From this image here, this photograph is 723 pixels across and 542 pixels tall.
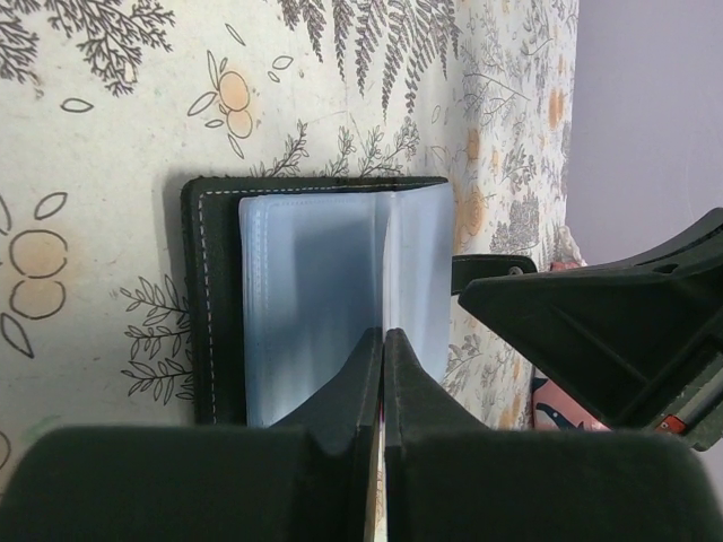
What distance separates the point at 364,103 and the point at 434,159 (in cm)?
6.7

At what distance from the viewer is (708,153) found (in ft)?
1.712

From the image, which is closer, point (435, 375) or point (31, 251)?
point (31, 251)

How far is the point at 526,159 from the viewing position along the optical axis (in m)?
0.387

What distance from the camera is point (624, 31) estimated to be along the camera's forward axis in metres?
0.554

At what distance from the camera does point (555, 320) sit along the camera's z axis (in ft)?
0.647

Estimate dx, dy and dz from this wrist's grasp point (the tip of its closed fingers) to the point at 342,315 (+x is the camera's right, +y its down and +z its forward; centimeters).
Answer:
(-1.3, -0.5, 1.3)

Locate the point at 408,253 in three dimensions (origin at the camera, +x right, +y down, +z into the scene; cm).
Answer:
(1.9, -0.7, 19.7)

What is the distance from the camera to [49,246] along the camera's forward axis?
3.63 inches

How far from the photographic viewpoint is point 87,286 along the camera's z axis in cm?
9.8

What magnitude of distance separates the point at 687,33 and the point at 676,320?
0.507 metres

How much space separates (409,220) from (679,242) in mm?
120

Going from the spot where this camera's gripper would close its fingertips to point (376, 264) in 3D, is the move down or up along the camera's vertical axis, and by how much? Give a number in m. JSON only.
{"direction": "up", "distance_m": 0.023}

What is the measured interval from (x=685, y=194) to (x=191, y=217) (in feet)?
1.966

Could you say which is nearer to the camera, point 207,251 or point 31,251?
point 31,251

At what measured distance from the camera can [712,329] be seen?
0.559 ft

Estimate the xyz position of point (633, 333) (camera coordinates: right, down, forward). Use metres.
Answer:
(0.109, 0.025, 0.188)

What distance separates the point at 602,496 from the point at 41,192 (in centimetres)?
9.9

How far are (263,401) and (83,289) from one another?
5.5cm

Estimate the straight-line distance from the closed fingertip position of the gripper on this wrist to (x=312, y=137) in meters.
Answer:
0.066

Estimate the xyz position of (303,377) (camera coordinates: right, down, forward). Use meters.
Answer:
(-0.017, 0.032, 0.147)

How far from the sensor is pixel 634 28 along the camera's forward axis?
548 mm

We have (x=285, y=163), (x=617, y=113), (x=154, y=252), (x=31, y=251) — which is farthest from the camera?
(x=617, y=113)

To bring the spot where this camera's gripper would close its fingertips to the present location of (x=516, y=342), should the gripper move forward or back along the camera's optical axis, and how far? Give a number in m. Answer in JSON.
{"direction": "forward", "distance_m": 0.055}

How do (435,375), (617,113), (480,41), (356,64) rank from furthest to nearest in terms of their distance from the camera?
(617,113)
(480,41)
(435,375)
(356,64)

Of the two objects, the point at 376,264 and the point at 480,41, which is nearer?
the point at 376,264

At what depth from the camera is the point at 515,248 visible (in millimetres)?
382
